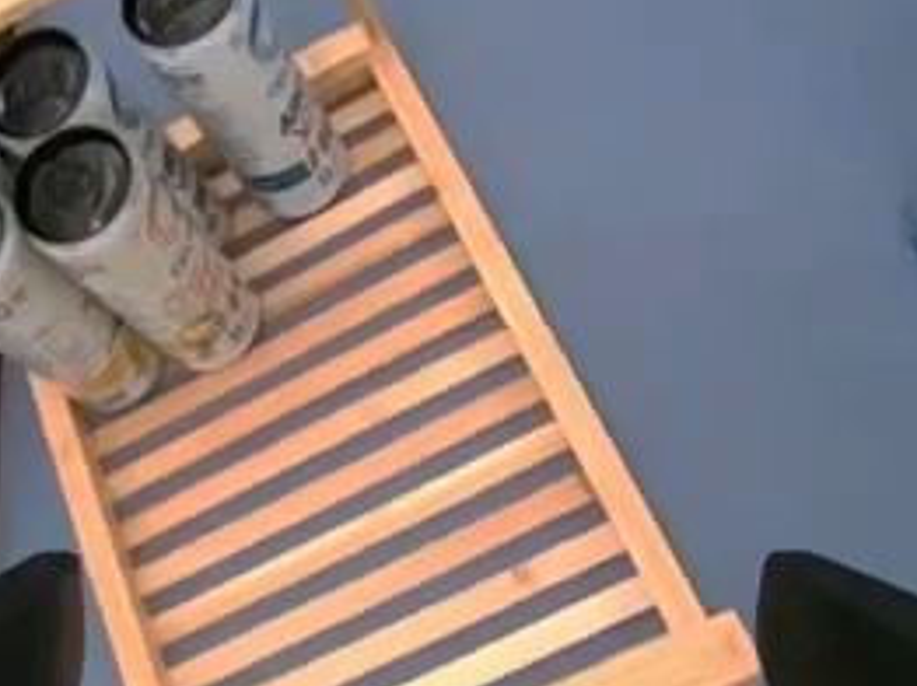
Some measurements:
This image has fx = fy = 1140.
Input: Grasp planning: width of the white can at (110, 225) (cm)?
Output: approx. 5.2 centimetres
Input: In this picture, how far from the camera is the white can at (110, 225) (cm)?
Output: approx. 46.7 centimetres
